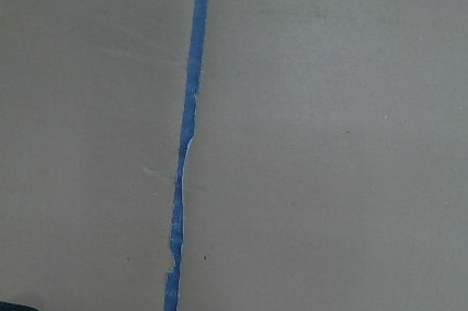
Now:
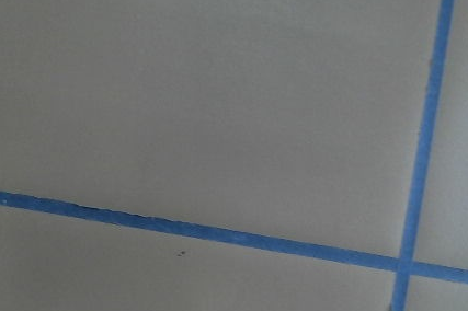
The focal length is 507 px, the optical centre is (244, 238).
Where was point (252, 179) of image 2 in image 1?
out of view
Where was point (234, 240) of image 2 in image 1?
out of view
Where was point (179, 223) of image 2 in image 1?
out of view
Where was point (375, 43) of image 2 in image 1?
out of view
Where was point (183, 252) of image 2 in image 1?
out of view
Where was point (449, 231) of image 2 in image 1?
out of view
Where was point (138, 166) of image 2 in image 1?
[459, 303]
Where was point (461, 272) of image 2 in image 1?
out of view
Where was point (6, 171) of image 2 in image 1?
out of view
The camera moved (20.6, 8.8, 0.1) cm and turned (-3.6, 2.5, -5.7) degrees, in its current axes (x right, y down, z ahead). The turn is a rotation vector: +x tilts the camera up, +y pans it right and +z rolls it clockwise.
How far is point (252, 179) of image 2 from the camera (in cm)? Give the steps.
Same point in image 1: out of view, so can't triangulate
Depth ≈ 36.5 cm
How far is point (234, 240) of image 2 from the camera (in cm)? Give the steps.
Same point in image 1: out of view, so can't triangulate
Depth ≈ 36.2 cm
